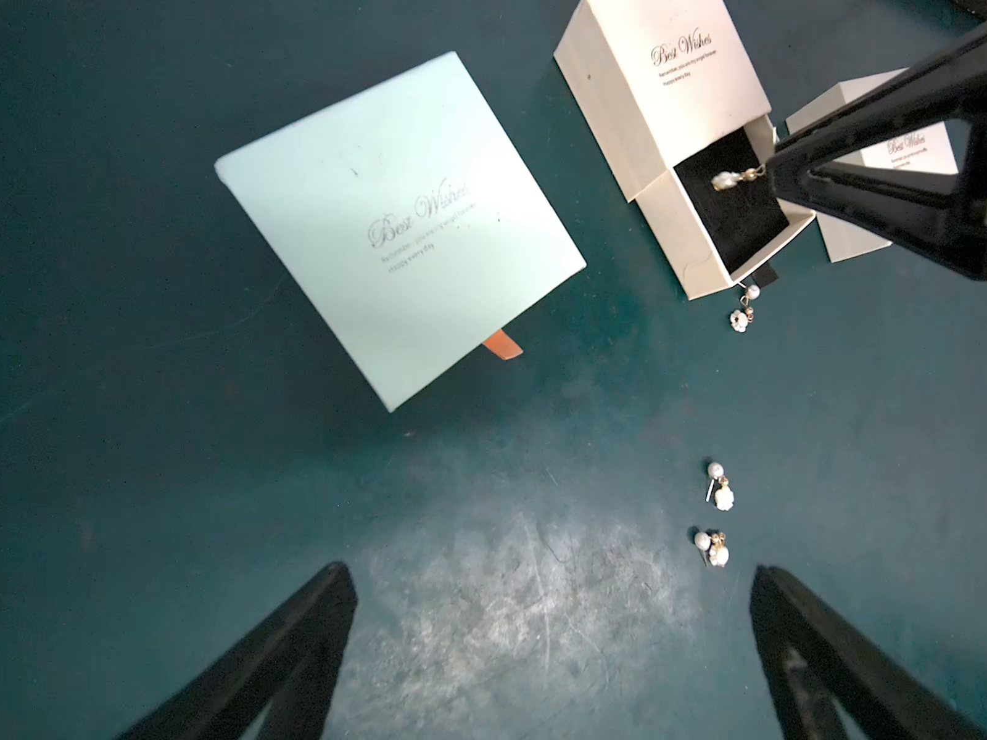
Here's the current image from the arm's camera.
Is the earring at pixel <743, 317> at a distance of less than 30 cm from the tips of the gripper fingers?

Yes

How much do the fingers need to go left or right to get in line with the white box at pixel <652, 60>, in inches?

1.7 in to the right

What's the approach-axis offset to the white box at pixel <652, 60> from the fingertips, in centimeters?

16.1 cm

